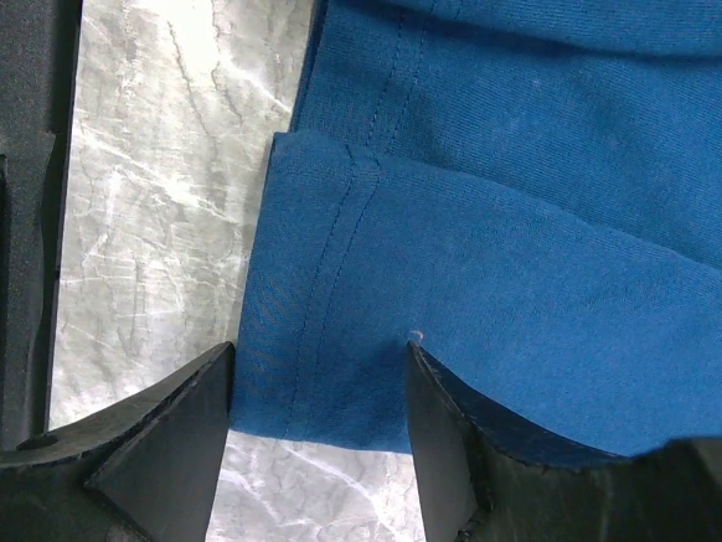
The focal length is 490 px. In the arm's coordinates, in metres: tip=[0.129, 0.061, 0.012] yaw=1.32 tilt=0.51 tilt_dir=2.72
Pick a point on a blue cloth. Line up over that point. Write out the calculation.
Blue cloth: at (494, 186)
Spot straight below the gripper: (317, 355)
Gap right in the picture ≈ 0.048 m
Gap up in the picture ≈ 0.050 m
Picture right, in the arm's axes = (cos(yaw), sin(yaw)) = (cos(1.32), sin(1.32)) = (0.248, 0.969)
Picture up, in the arm's axes = (-sin(yaw), cos(yaw)) = (-0.969, 0.248)
Move = gap right × picture right + gap up × picture up = 0.048 × (0.248, 0.969) + 0.050 × (-0.969, 0.248) = (-0.037, 0.059) m
Goal = tip + move = (0.129, 0.061) + (-0.037, 0.059) = (0.092, 0.120) m
Length of the move = √((-0.037)² + 0.059²) = 0.070 m
Lined up before moving (within 0.02 m)? 0.070 ≥ 0.02, so no
